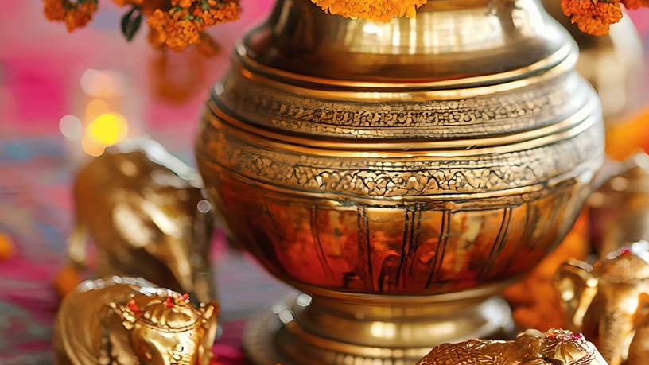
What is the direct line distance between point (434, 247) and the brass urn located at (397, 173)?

3.4 centimeters

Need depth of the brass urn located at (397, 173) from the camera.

76.1 centimeters

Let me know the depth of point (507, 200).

77.2 centimeters

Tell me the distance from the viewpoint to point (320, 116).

77.3 centimeters

